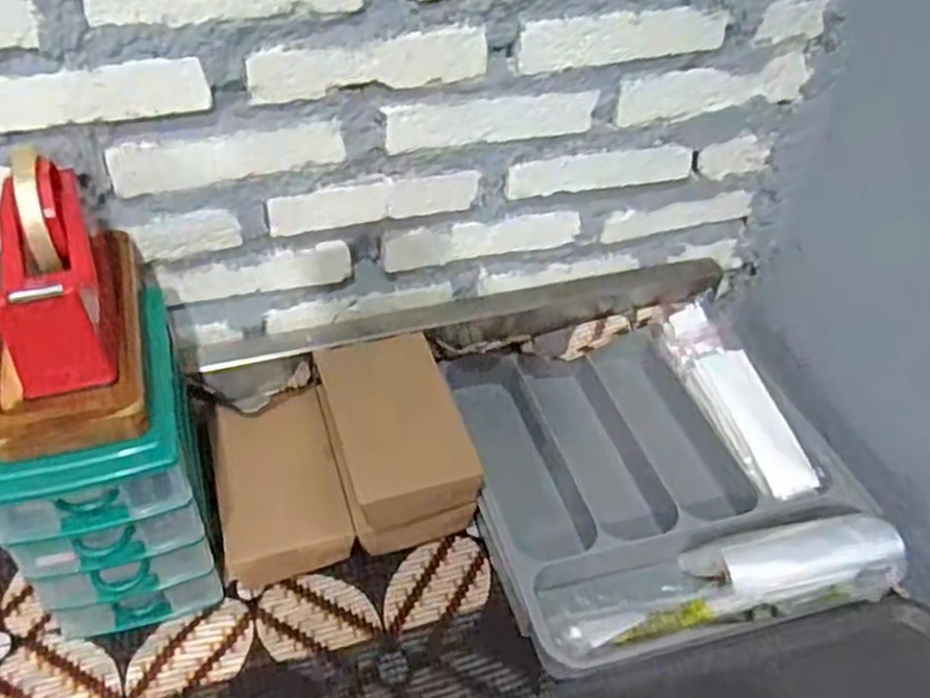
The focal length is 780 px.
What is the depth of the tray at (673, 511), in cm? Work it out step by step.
Opposite edges: (519, 628), (899, 533)
Real size ≈ 36.6 cm
Apparent size = √((899 − 519)² + (628 − 533)²) = 392 px
Distance from the camera = focal length × real size ÷ apparent size = 780 × 36.6 ÷ 392 = 72.8 cm
